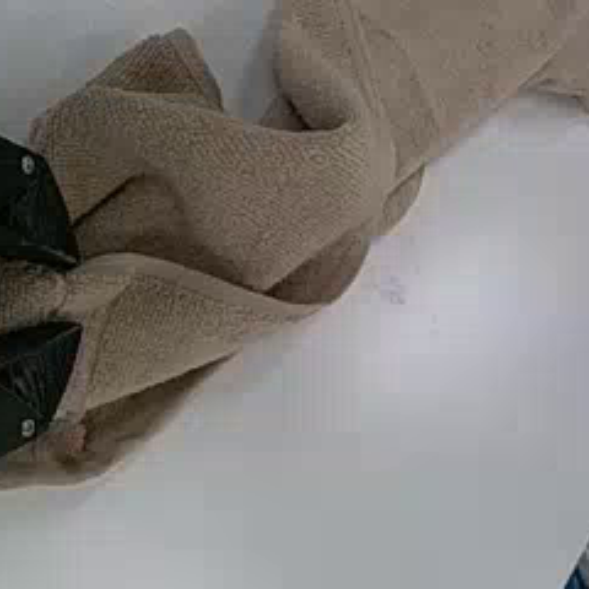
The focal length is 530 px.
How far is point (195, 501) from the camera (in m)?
0.276
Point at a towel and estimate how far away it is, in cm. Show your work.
Location: (231, 212)
Edges: (158, 38), (318, 308)
Span in the image = sqrt((318 - 158)^2 + (308 - 38)^2) = 314 px
True span ≈ 14.0 cm
Depth = focal length * true span / span in the image = 530 * 14.0 / 314 = 23.6 cm
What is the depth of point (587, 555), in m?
1.712
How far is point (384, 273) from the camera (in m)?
0.331
